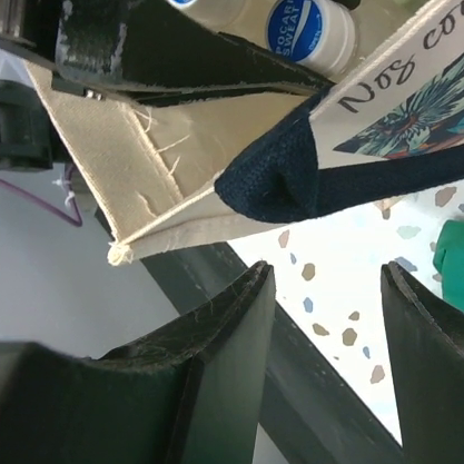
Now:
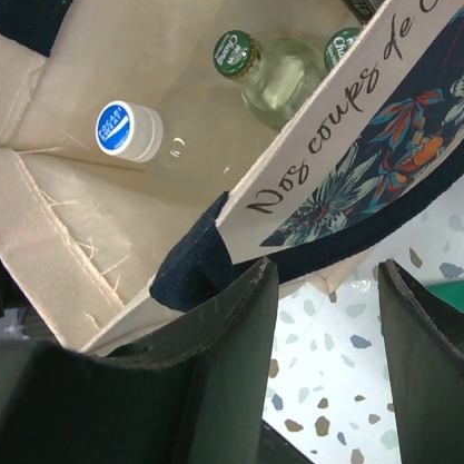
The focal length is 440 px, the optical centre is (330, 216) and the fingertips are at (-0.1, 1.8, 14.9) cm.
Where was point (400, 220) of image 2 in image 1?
out of view
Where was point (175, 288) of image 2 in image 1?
[245, 187]
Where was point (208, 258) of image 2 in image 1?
[292, 158]
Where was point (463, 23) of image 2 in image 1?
out of view
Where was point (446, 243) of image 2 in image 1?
out of view
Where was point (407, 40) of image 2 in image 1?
out of view
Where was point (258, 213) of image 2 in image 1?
[345, 111]
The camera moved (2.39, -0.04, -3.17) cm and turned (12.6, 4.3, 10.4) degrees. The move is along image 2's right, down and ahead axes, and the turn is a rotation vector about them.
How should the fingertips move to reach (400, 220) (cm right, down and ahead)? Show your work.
Match in image 1: out of view, so can't triangulate
Depth ≈ 22.0 cm
Right of the camera = (x − centre x) × depth ÷ focal length = (400 − 330) × 22.0 ÷ 440 = 3.5 cm
Down from the camera = (y − centre y) × depth ÷ focal length = (220 − 216) × 22.0 ÷ 440 = 0.2 cm
Offset = (right, down, depth) − fingertips = (3.5, 0.2, 22.0) − (-0.1, 1.8, 14.9) = (3.6, -1.6, 7.1) cm
If I closed now, would that point be between the fingertips? no
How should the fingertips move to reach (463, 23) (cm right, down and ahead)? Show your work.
Match in image 1: out of view, so can't triangulate
Depth ≈ 15.2 cm
Right of the camera = (x − centre x) × depth ÷ focal length = (463 − 330) × 15.2 ÷ 440 = 4.6 cm
Down from the camera = (y − centre y) × depth ÷ focal length = (23 − 216) × 15.2 ÷ 440 = -6.7 cm
Offset = (right, down, depth) − fingertips = (4.6, -6.7, 15.2) − (-0.1, 1.8, 14.9) = (4.7, -8.5, 0.3) cm
If I closed now, would that point be between the fingertips? no
